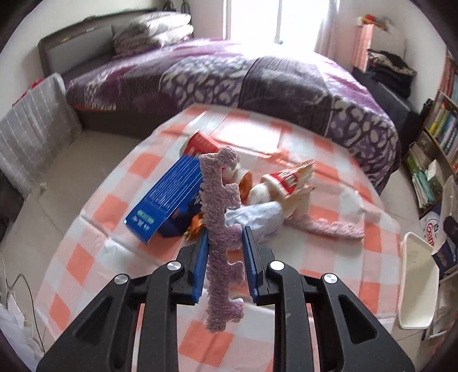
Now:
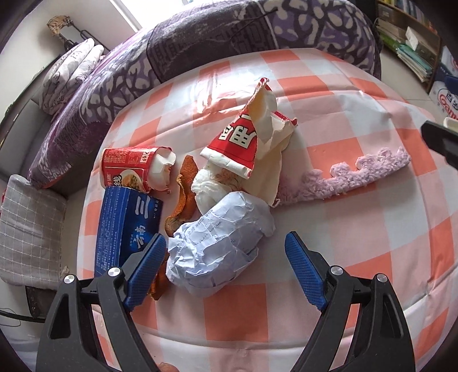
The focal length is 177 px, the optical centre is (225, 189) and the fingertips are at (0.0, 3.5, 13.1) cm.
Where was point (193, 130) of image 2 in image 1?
[256, 159]
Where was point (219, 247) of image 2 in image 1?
[262, 221]
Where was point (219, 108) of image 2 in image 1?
[277, 157]
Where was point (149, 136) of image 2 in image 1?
[224, 142]
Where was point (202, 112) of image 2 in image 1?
[266, 153]
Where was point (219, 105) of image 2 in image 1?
[278, 155]
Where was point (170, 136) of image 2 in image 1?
[240, 153]
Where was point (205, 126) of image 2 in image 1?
[264, 162]
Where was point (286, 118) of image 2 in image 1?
[309, 184]
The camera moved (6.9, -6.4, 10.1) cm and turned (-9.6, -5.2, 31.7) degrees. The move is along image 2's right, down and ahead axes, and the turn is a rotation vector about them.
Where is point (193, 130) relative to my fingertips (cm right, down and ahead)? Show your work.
Match in image 1: (256, 159)
Lens distortion: small
With the camera's turn undone = (256, 159) rotated by (9.6, 5.2, -31.7) degrees = (244, 111)
Disparity in x = 244 - 193 = 51 px
Pixels from centre = 244 - 225 = 19 px
Depth = (focal length * move right - pixels from centre * move ahead) / disparity = (177 * 6.9 - 19 * 10.1) / 51 = (1221.3 - 191.9) / 51 = 1029.4 / 51 = 20.2 cm
Right of the camera ≈ -3.8 cm
Down from the camera ≈ -7.1 cm
Offset = (right, down, depth) - fingertips = (-3.8, -7.1, 20.2) - (0.0, 3.5, 13.1) = (-3.8, -10.6, 7.1) cm
Between the fingers? no
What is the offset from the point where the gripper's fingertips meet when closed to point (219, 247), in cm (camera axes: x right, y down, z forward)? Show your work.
Match in image 1: (262, 221)
Lens distortion: small
With the camera's turn undone = (262, 221) rotated by (9.6, 5.2, -31.7) degrees = (282, 164)
Disparity in y = 164 - 247 = -83 px
Pixels from centre = 164 - 189 = -25 px
Depth = (focal length * move down - pixels from centre * move ahead) / disparity = (177 * (-6.4) - (-25) * 10.1) / (-83) = (-1132.8 - (-252.5)) / (-83) = -880.3 / (-83) = 10.6 cm
Right of the camera = (x - centre x) * depth / focal length = (219 - 225) * 10.6 / 177 = -0.4 cm
Down from the camera = (y - centre y) * depth / focal length = (247 - 189) * 10.6 / 177 = 3.5 cm
Offset = (right, down, depth) - fingertips = (-0.4, 3.5, 10.6) - (0.0, 3.5, 13.1) = (-0.4, 0.0, -2.5) cm
Between the fingers? yes
